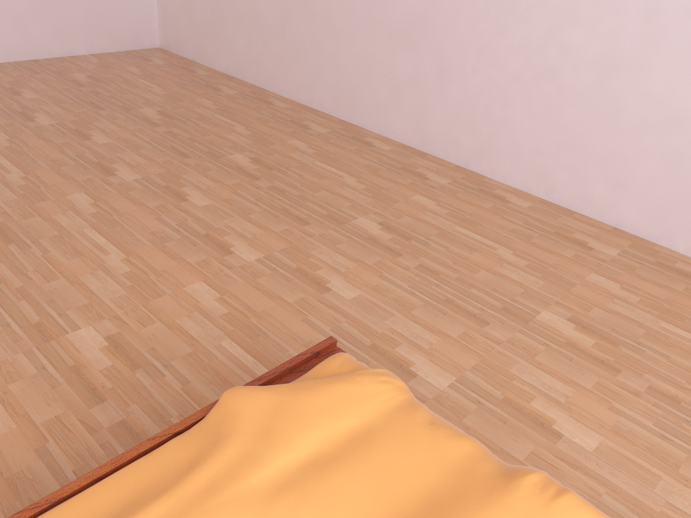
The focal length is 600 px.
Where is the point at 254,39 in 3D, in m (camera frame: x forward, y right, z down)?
(3.77, -0.58, -1.38)

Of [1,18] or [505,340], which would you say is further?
[1,18]

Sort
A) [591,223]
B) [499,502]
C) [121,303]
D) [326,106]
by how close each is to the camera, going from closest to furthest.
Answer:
[499,502] < [121,303] < [591,223] < [326,106]

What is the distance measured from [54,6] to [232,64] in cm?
120

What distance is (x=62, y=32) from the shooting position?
4009mm

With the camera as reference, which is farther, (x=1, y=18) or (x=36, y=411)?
(x=1, y=18)

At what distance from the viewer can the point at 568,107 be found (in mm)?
2518

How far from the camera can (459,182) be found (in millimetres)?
2808

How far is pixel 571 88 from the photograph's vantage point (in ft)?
8.15

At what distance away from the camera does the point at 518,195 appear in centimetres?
274

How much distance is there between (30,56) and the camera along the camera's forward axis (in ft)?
12.9

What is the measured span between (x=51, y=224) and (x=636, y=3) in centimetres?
228

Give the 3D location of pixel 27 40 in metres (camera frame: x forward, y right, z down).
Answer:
(3.87, -2.06, -1.41)

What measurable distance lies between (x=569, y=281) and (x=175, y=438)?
1.58 m

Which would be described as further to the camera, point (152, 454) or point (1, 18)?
point (1, 18)

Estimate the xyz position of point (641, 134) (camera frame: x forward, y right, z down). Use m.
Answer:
(2.35, 1.16, -0.49)

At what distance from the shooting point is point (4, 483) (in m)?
1.22

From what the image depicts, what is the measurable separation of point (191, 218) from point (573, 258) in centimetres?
146

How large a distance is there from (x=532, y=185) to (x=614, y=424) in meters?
1.45

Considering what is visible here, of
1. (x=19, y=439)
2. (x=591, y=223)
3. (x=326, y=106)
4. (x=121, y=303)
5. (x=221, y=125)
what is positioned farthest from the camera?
(x=326, y=106)

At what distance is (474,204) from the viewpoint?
2614 mm

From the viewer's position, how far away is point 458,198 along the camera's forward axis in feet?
8.69

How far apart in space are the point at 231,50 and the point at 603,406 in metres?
3.30
